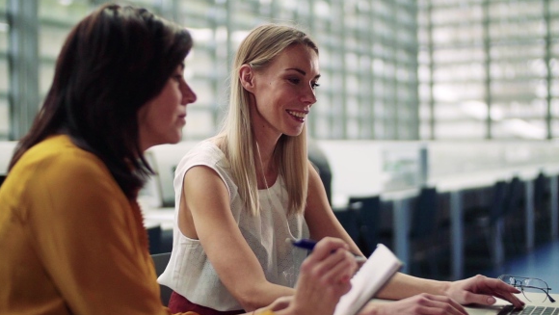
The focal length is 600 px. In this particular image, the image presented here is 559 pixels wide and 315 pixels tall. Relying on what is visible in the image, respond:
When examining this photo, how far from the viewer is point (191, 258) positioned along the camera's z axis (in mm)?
1313

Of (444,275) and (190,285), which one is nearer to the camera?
(190,285)

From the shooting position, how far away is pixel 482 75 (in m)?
16.7

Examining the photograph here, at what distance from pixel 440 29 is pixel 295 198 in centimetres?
1715

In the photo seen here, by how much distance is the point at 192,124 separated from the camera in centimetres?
991

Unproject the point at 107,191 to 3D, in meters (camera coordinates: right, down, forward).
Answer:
(-0.21, 0.04, 0.72)

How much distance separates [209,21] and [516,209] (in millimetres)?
6098

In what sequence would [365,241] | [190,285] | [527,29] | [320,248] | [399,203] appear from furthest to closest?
1. [527,29]
2. [399,203]
3. [365,241]
4. [190,285]
5. [320,248]

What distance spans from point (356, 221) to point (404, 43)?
1431 centimetres

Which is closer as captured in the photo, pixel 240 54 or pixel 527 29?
pixel 240 54

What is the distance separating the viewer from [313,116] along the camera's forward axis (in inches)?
515

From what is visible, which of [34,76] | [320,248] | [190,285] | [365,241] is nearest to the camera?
[320,248]

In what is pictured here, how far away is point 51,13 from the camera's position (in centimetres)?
720

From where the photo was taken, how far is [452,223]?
5767mm

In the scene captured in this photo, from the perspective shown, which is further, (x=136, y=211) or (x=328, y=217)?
(x=328, y=217)

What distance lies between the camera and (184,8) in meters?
9.87

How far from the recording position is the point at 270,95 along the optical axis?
56.7 inches

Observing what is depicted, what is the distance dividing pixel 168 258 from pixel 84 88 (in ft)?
2.58

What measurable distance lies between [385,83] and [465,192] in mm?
11142

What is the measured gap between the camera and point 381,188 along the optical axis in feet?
19.1

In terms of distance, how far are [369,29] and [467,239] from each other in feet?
32.5

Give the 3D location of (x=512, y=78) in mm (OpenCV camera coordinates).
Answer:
(6292, -2136, 16250)

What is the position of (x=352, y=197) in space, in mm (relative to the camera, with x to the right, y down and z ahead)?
(548, 305, 4524)
